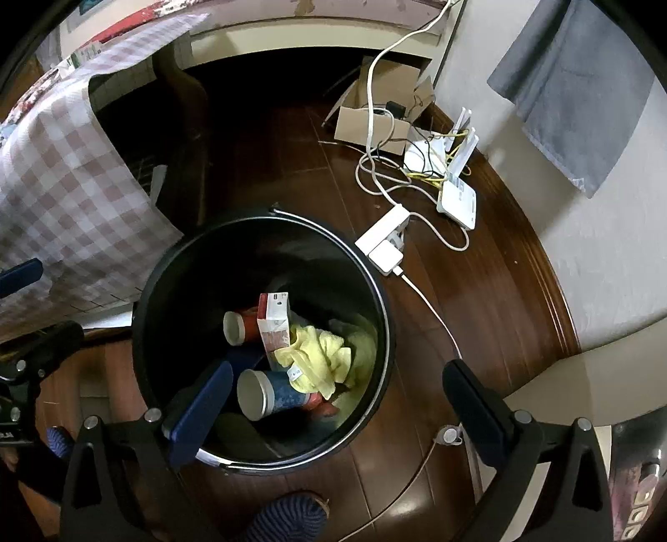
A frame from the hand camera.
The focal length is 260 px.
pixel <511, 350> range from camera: 0.464 m
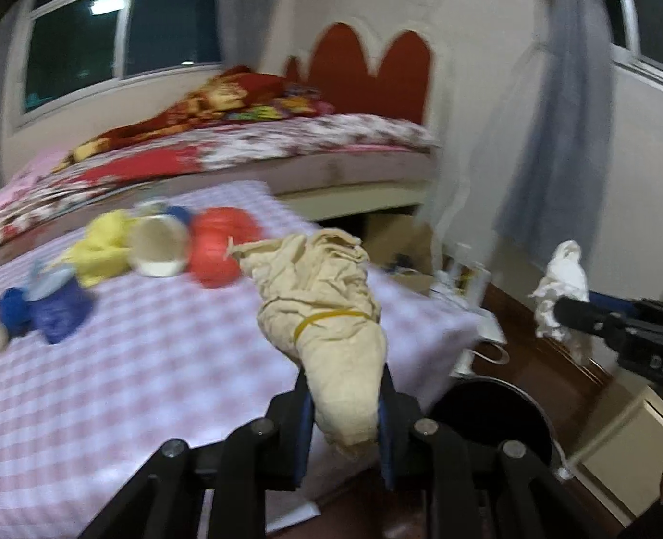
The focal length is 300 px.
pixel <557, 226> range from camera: 0.556 m
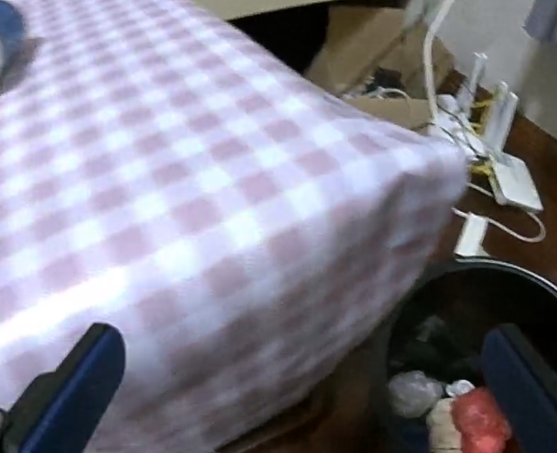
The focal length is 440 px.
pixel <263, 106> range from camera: 0.224 m
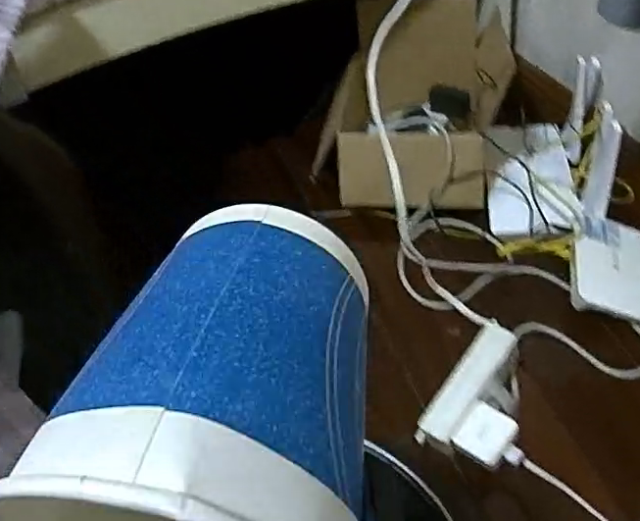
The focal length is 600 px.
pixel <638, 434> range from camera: 0.549 m
